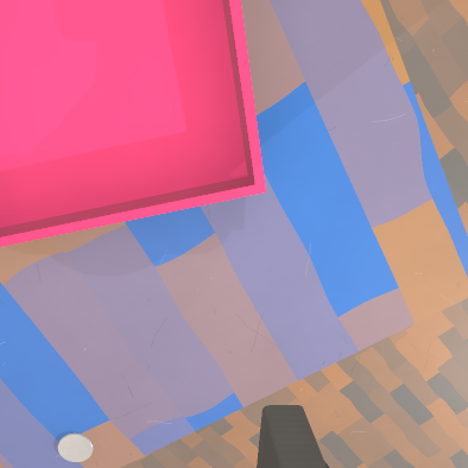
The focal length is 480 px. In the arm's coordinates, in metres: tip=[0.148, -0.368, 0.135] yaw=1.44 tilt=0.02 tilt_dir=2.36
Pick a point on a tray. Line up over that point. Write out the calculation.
Tray: at (65, 102)
Where the gripper would land: (145, 225)
Gap right in the picture ≈ -0.040 m
Gap up in the picture ≈ 0.066 m
Picture right, in the arm's axes = (cos(yaw), sin(yaw)) = (cos(1.44), sin(1.44)) = (0.130, 0.991)
Picture up, in the arm's axes = (-sin(yaw), cos(yaw)) = (-0.991, 0.130)
Move = gap right · picture right + gap up · picture up = -0.040 · (0.130, 0.991) + 0.066 · (-0.991, 0.130) = (-0.071, -0.031) m
Target = tip + move = (0.148, -0.368) + (-0.071, -0.031) = (0.077, -0.399) m
Length of the move = √((-0.071)² + (-0.031)²) = 0.077 m
Lined up before moving (within 0.02 m)? 0.077 ≥ 0.02, so no
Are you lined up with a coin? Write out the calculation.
Coin: at (75, 448)
Where the gripper would land: (145, 225)
Gap right in the picture ≈ -0.050 m
Gap up in the picture ≈ -0.161 m
Picture right, in the arm's axes = (cos(yaw), sin(yaw)) = (cos(1.44), sin(1.44)) = (0.130, 0.991)
Picture up, in the arm's axes = (-sin(yaw), cos(yaw)) = (-0.991, 0.130)
Move = gap right · picture right + gap up · picture up = -0.050 · (0.130, 0.991) + (-0.161) · (-0.991, 0.130) = (0.153, -0.070) m
Target = tip + move = (0.148, -0.368) + (0.153, -0.070) = (0.301, -0.438) m
Length of the move = √(0.153² + (-0.070)²) = 0.168 m
Lined up (within 0.02 m)? 0.168 ≥ 0.02, so no
